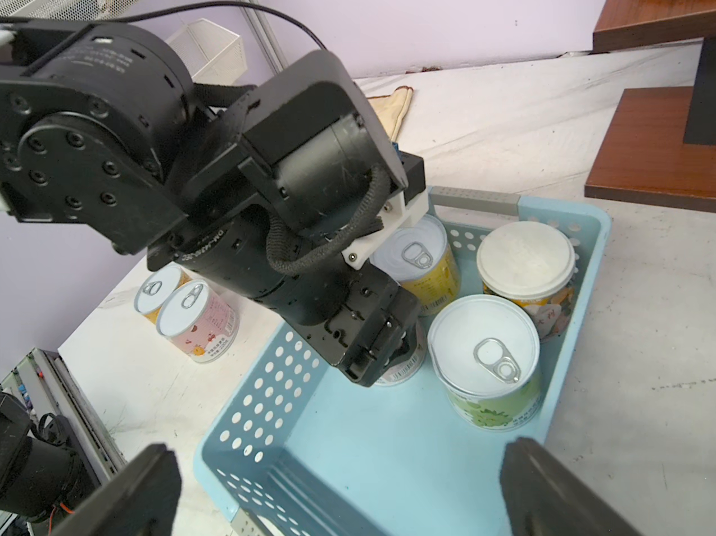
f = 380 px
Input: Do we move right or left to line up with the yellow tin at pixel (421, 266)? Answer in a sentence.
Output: Compared with the jaws, the yellow tin at pixel (421, 266) is off to the right.
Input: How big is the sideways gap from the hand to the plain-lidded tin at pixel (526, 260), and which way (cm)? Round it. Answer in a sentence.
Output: Taken left-right from the claw, the plain-lidded tin at pixel (526, 260) is located 14 cm to the right.
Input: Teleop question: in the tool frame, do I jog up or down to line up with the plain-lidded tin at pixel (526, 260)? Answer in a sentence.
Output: To aim directly at the plain-lidded tin at pixel (526, 260), the end effector must shift, in its own frame, down.
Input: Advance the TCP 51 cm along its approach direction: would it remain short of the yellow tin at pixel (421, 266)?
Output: no
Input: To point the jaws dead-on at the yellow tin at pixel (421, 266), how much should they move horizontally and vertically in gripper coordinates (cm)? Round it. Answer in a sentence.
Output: The in-plane displacement from the gripper axis to the yellow tin at pixel (421, 266) amounts to 7 cm to the right and 8 cm down.
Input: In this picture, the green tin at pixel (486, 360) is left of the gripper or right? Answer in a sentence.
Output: Relative to my fingers, the green tin at pixel (486, 360) is on my right.
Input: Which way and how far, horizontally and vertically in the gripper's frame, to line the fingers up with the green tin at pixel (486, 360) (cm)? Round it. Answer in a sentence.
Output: The alignment correction needed for the green tin at pixel (486, 360) in the gripper frame is 10 cm to the right and 10 cm down.
